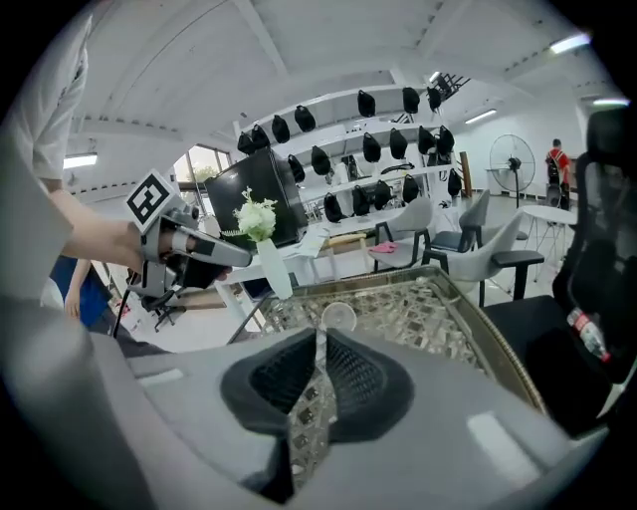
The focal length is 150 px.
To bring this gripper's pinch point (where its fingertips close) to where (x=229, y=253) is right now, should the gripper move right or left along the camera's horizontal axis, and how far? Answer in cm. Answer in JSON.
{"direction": "left", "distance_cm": 11.5}

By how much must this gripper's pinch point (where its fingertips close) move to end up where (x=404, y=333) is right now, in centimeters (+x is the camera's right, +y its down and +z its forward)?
(18.3, 11.5, 16.2)

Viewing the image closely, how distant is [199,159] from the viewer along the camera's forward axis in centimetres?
402.3

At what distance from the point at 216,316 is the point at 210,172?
5.588 metres

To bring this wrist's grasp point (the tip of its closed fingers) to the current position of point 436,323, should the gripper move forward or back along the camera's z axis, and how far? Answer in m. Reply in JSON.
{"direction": "forward", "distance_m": 0.150}

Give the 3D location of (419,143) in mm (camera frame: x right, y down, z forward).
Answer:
(869, -963, 1001)

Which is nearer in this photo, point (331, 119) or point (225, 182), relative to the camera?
point (225, 182)

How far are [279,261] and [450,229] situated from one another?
188.7cm

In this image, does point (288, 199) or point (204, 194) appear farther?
point (204, 194)

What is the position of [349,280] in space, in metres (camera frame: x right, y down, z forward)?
(0.097, 0.091, 0.492)

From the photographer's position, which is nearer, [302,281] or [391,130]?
[302,281]

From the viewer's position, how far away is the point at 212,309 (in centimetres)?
193.2

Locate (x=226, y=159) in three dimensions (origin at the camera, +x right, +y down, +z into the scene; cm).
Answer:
(-430.6, -426.5, 552.3)

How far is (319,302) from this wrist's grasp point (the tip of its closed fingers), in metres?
0.361

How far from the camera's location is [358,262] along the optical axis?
1.771 meters

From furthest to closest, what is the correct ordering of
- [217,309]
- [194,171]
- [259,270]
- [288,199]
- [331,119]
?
[194,171]
[217,309]
[331,119]
[288,199]
[259,270]

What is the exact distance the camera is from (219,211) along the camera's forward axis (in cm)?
70.4

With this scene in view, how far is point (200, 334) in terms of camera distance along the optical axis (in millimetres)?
1435

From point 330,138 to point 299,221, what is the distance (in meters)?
0.876

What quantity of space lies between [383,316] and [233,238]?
2.604 feet

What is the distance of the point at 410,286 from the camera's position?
0.393 metres

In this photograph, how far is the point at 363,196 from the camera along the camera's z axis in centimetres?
120.8

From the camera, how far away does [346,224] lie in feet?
4.704

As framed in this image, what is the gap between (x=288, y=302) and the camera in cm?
49.3

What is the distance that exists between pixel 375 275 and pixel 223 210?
793mm

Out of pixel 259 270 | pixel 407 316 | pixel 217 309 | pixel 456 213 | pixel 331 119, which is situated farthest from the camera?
pixel 217 309

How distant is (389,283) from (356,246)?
1642 mm
